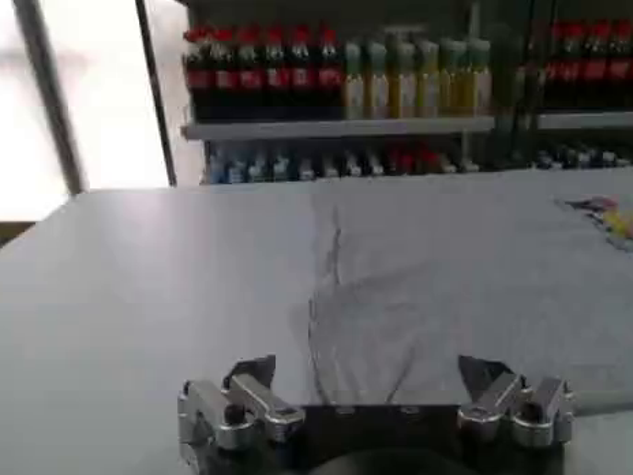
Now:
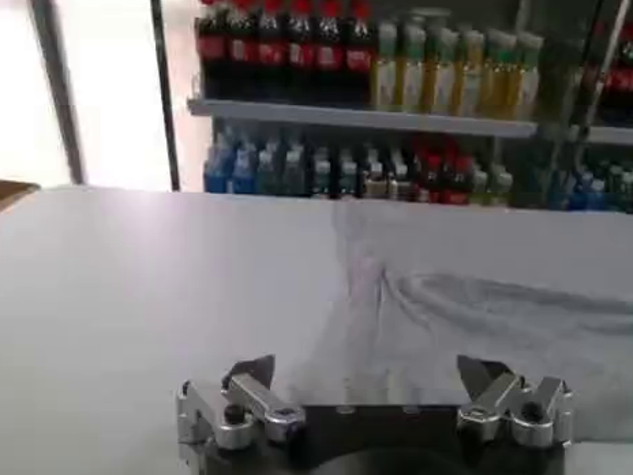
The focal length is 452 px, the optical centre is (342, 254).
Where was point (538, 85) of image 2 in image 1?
[491, 83]
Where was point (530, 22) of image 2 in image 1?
[480, 31]
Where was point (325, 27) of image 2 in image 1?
[297, 52]
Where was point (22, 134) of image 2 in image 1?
[28, 177]
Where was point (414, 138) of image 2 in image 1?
[387, 143]
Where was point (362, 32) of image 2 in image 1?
[330, 53]
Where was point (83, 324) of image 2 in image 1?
[137, 266]
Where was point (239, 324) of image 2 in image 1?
[244, 257]
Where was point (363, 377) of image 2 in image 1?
[330, 276]
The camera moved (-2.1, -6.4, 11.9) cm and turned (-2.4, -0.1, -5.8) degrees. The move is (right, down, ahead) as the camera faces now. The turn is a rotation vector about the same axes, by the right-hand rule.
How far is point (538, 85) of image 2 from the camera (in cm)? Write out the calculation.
In image 1: (491, 83)
Lens distortion: small
Corrected for the turn = (491, 83) rotated by (2.4, 0.1, 5.8) degrees = (512, 77)
Parallax in x = 512 − 538 = -26 px
Pixels from centre = 512 − 342 = 170 px
Depth = (focal length × move right − pixels from centre × move ahead) ÷ parallax = (452 × (-2.1) − 170 × 11.9) ÷ (-26) = (-949.2 − 2023) ÷ (-26) = -2972.2 ÷ (-26) = 114.3 cm
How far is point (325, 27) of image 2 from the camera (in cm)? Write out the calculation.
In image 1: (297, 52)
Lens distortion: small
Corrected for the turn = (297, 52) rotated by (2.4, 0.1, 5.8) degrees = (319, 25)
Parallax in x = 319 − 325 = -6 px, too small to triangulate
Depth by eye ≈ 106.8 cm
